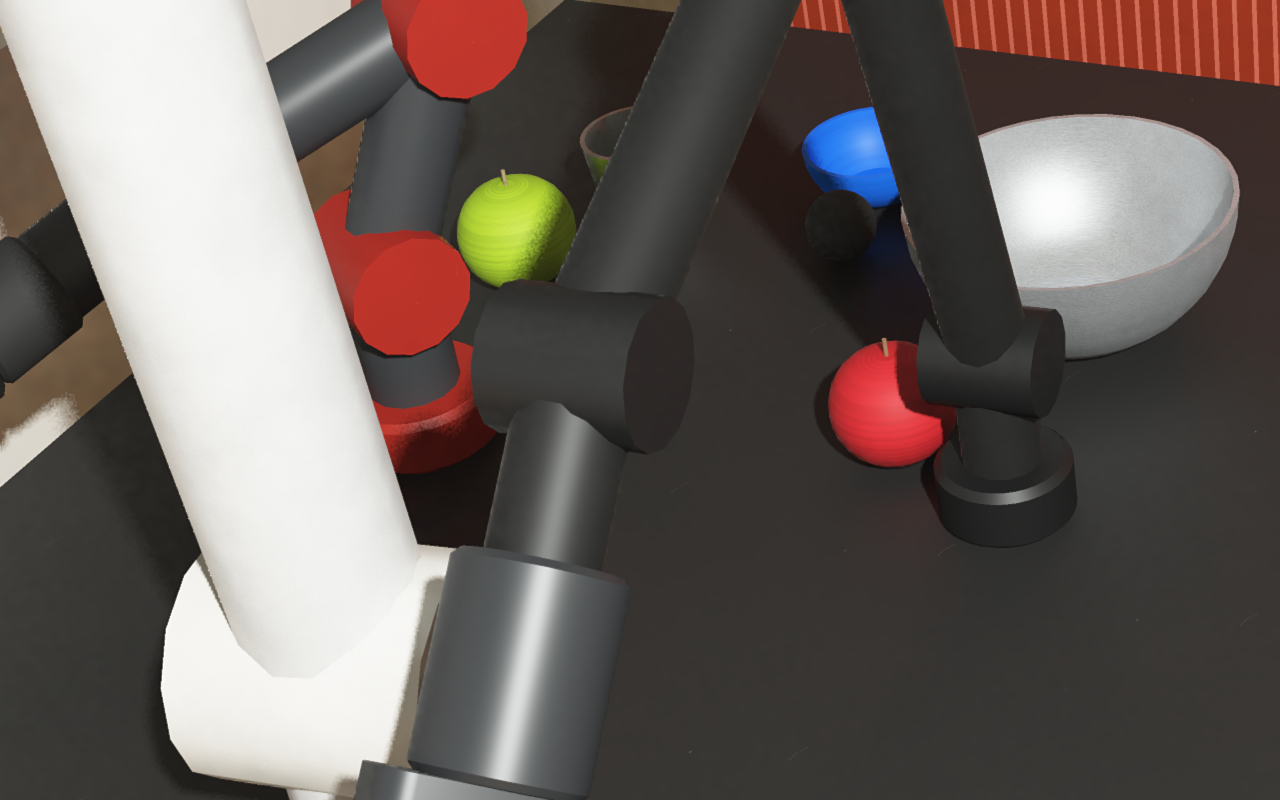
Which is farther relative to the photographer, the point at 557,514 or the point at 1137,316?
the point at 1137,316

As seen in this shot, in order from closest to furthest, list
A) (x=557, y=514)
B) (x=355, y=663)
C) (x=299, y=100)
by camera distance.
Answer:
(x=557, y=514), (x=355, y=663), (x=299, y=100)

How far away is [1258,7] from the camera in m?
1.81

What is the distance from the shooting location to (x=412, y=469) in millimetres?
1439

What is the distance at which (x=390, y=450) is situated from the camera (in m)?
1.43

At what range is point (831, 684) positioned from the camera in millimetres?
1243

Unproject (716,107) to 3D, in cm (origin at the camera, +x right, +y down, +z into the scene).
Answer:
(2.7, -10.5, 91.8)

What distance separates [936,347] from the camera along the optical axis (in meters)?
1.26

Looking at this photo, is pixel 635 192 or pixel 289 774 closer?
pixel 635 192

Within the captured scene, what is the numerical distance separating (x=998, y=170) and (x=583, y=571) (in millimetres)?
713

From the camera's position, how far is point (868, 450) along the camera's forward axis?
1349 millimetres

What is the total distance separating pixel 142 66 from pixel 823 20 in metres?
1.24

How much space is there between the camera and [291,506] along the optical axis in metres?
0.94

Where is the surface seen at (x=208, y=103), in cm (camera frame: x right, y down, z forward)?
(-14.2, -9.8, 84.6)

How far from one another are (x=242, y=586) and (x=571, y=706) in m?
0.18

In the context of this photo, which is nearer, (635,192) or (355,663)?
(635,192)

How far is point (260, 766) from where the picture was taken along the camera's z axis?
3.340 ft

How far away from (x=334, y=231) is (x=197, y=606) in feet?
1.39

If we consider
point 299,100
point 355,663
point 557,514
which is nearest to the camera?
point 557,514

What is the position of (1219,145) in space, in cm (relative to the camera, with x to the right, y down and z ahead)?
(35.8, -15.7, 158.7)

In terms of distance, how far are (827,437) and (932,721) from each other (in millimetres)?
240

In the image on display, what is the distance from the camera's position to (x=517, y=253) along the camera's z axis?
154.5cm

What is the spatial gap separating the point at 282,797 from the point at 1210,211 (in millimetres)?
611
